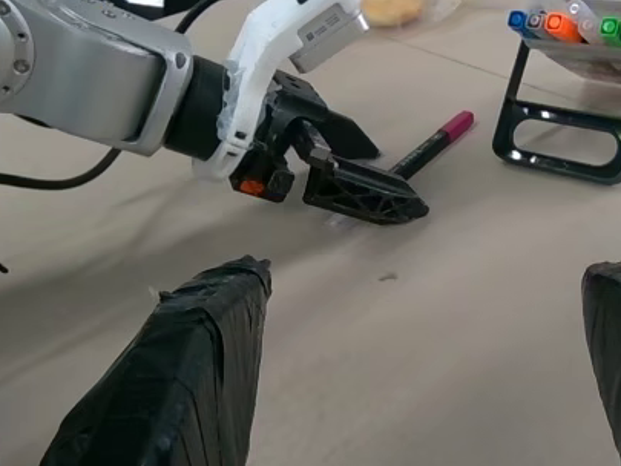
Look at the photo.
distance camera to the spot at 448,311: 25.8 cm
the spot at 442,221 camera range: 30.9 cm
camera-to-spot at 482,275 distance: 27.1 cm
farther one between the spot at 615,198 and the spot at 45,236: The spot at 45,236
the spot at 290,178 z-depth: 31.4 cm
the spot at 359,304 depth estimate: 27.4 cm
